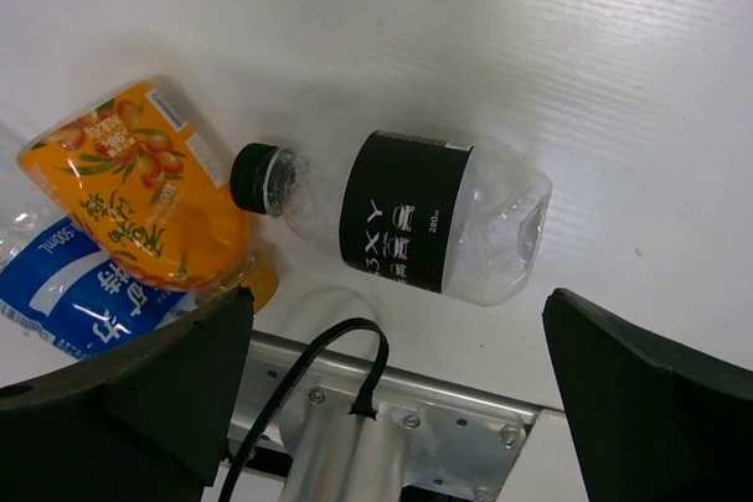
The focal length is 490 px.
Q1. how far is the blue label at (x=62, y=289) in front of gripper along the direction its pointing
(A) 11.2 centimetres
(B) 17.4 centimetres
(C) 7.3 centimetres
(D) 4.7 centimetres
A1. D

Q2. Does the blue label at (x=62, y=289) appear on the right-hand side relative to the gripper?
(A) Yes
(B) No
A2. B

